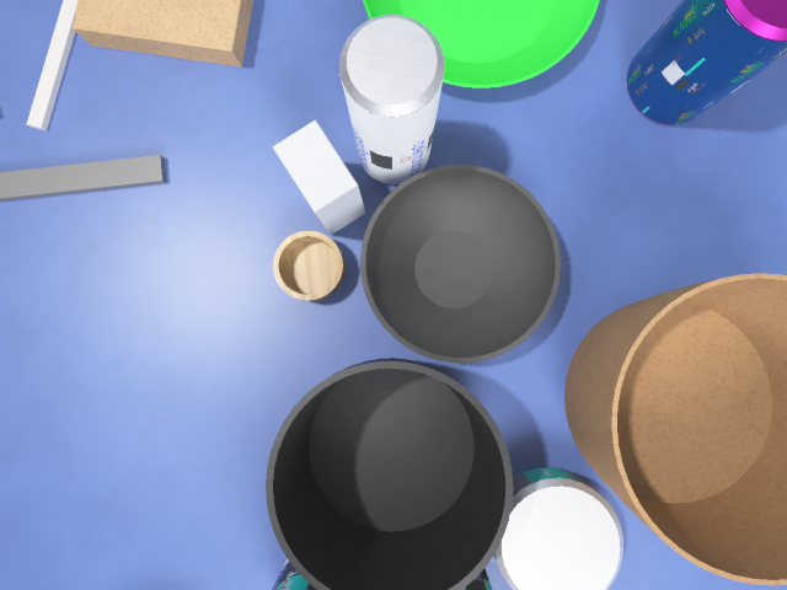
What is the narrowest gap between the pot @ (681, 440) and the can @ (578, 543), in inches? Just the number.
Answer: 0.3
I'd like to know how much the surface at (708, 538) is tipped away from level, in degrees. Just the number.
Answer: 86
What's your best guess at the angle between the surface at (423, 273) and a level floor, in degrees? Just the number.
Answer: 0
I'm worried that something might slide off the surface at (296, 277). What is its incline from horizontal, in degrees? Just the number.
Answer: 0
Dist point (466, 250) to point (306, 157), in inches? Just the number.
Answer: 5.4
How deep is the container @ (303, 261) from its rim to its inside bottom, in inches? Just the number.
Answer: 0.7
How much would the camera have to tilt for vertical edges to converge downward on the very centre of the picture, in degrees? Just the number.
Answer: 4
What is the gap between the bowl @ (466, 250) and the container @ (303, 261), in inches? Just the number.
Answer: 0.7
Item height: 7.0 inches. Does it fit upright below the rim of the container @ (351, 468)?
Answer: no
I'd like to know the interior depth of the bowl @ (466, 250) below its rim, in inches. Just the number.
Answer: 1.6
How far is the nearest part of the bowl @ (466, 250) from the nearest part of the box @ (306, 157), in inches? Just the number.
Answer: 0.5
